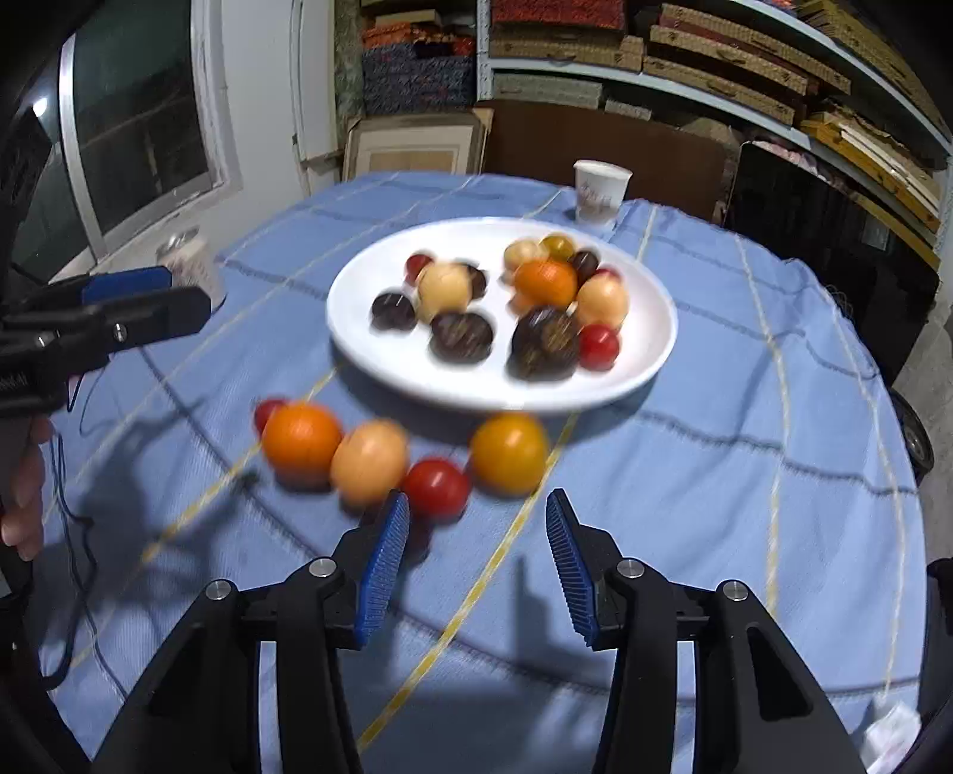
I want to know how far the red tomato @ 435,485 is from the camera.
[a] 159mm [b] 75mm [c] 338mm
[a]
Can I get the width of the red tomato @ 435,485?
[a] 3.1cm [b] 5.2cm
[a]
